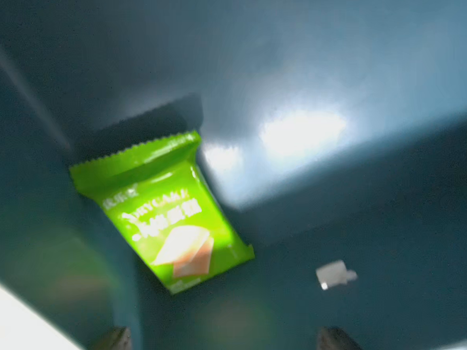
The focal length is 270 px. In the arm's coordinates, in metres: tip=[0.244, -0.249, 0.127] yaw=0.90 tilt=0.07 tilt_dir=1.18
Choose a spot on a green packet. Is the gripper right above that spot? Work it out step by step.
Green packet: pixel (145, 184)
Going straight down, the gripper lands at: (207, 243)
Error right in the picture ≈ -0.028 m
Error up in the picture ≈ 0.034 m
Picture right, in the arm's axes = (cos(yaw), sin(yaw)) = (cos(0.90), sin(0.90)) = (0.622, 0.783)
Picture up, in the arm's axes = (-sin(yaw), cos(yaw)) = (-0.783, 0.622)
Move = error right · picture right + error up · picture up = -0.028 · (0.622, 0.783) + 0.034 · (-0.783, 0.622) = (-0.044, -0.001) m
Target = tip + move = (0.244, -0.249) + (-0.044, -0.001) = (0.200, -0.250) m
Distance to move = √((-0.044)² + (-0.001)²) = 0.044 m
Lined up (within 0.02 m)? 0.044 ≥ 0.02, so no
